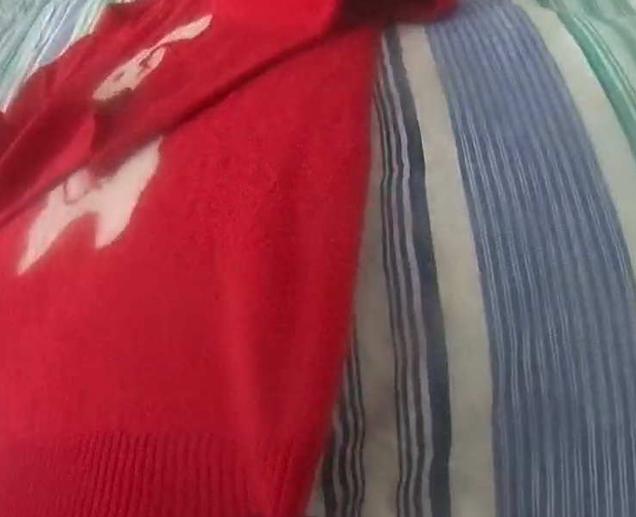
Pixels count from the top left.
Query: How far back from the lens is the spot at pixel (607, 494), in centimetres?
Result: Roughly 12.4 cm
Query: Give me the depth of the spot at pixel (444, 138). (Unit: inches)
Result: Roughly 8.4 in
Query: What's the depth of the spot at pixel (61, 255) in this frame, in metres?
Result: Roughly 0.287 m
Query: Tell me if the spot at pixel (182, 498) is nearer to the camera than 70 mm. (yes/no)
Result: No
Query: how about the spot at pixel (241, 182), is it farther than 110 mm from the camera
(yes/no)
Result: Yes
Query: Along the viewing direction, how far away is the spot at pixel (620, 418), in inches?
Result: Roughly 5.2 in
